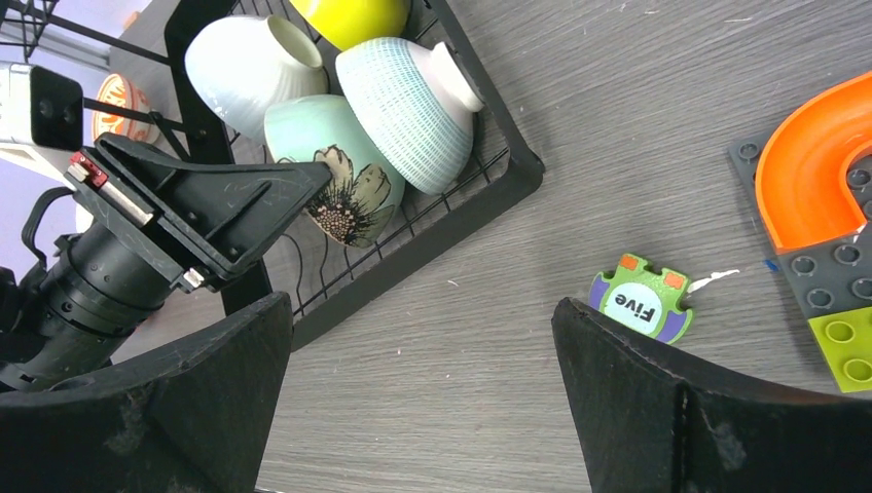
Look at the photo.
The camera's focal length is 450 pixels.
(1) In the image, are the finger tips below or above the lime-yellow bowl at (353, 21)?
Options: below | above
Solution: below
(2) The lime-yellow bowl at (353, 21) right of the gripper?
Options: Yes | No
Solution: No
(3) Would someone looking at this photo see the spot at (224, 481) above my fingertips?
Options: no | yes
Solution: no
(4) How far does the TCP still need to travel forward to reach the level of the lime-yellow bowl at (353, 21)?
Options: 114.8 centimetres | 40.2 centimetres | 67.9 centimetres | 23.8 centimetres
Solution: 23.8 centimetres
